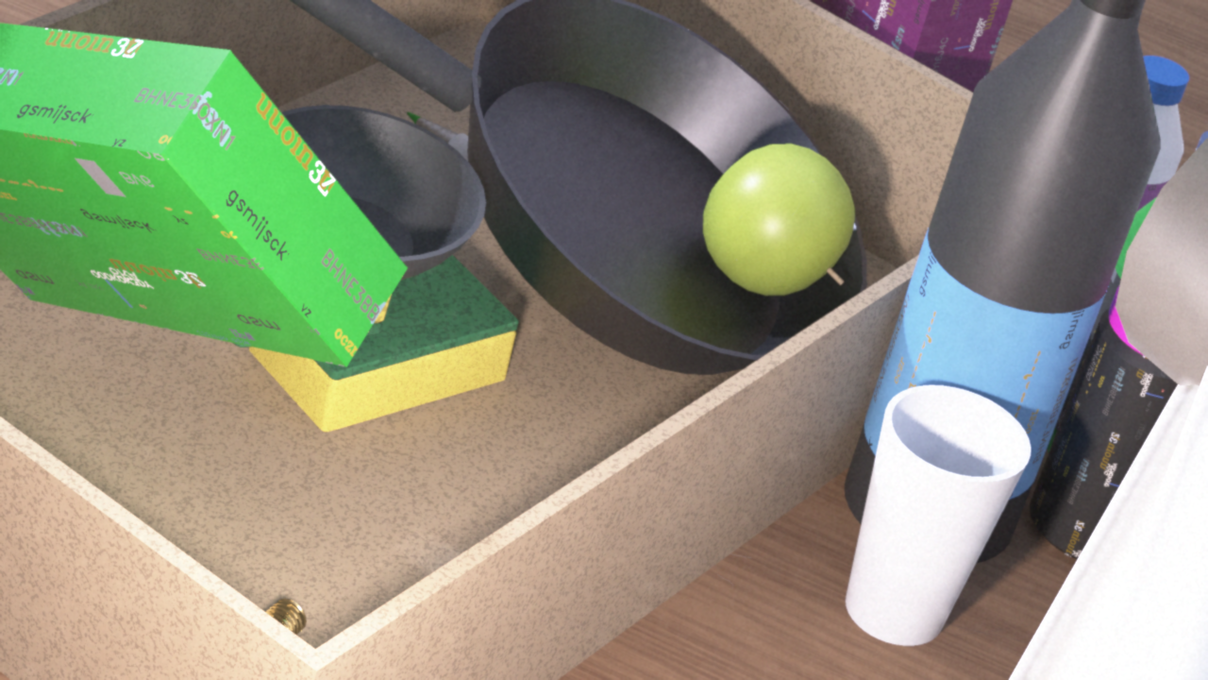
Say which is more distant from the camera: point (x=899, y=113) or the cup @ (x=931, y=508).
Point (x=899, y=113)
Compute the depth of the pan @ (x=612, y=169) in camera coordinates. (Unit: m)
~1.50 m
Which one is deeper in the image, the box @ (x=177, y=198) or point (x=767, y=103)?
Point (x=767, y=103)
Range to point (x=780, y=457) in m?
~1.36 m
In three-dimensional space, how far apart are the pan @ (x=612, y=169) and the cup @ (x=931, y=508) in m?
~0.30 m
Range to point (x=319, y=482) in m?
~1.35 m
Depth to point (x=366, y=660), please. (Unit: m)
~1.11 m
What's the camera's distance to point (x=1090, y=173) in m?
~1.27 m
